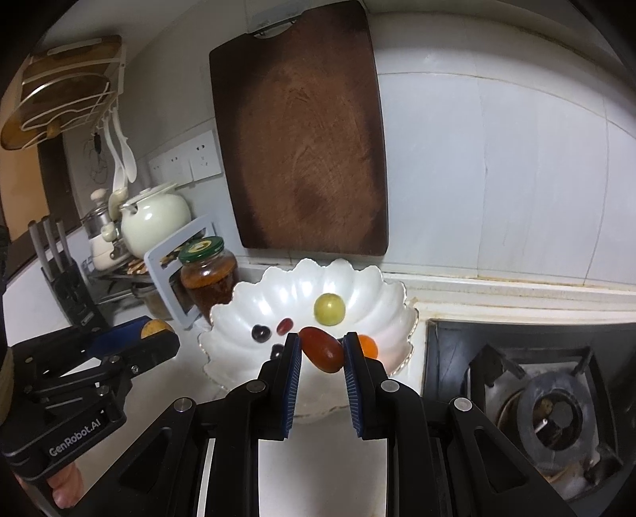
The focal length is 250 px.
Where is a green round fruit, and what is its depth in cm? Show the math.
Pixel: (330, 306)
Endpoints: (313, 309), (345, 309)
Size in pixels = 345 - 313 = 32 px
Real size: about 4.6 cm
Depth = focal length * real size / size in pixels = 250 * 4.6 / 32 = 35.9 cm
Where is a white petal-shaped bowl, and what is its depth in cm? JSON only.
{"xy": [378, 313], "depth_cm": 35.4}
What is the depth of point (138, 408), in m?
0.26
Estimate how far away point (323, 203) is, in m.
0.35
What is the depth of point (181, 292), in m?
0.39
